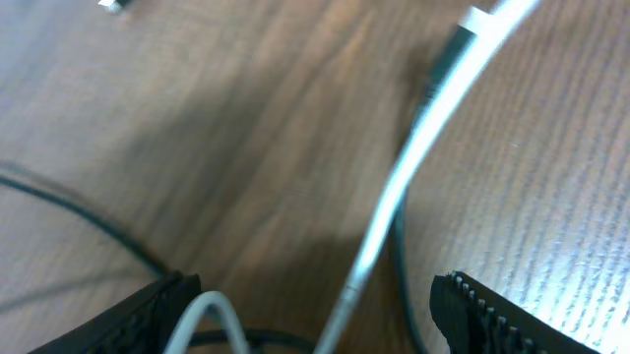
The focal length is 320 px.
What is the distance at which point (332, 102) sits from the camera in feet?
0.50

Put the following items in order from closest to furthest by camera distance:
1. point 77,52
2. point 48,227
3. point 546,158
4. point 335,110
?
point 546,158 → point 335,110 → point 48,227 → point 77,52

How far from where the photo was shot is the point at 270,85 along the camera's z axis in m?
0.16

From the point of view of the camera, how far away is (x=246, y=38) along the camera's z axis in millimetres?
174

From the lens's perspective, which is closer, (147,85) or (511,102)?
(511,102)

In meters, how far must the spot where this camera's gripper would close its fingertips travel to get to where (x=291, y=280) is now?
0.05

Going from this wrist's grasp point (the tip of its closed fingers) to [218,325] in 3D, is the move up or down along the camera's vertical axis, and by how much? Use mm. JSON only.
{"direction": "down", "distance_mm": 33}

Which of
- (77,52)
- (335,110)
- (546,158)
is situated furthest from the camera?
(77,52)

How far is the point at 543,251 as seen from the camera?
0.387 feet

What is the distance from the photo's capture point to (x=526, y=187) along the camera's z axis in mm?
124

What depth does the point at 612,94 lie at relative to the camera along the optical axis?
0.406ft

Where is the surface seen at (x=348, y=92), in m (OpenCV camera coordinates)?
(0.015, -0.040, 0.152)

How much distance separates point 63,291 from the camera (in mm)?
167

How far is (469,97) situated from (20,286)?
9.91 inches

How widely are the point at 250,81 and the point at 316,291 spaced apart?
0.11m

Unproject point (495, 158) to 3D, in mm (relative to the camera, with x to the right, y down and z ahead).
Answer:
(72, -8, 129)

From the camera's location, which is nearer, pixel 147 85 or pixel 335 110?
pixel 335 110

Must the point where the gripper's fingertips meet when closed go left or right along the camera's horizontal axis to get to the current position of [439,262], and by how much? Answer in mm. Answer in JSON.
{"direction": "right", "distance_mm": 49}

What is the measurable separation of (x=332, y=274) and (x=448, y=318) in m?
0.05

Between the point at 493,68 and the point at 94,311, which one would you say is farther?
the point at 94,311

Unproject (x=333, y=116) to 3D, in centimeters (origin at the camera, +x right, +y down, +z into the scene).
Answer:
(0.7, -2.9, 15.1)

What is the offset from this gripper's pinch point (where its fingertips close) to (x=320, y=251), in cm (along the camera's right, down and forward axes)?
(0.2, -0.2, 4.3)

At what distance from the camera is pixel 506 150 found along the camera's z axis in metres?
0.13

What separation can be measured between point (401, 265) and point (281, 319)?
0.06 metres

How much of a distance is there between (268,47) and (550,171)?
14.2 centimetres

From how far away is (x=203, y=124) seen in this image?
0.552ft

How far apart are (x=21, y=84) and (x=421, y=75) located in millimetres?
255
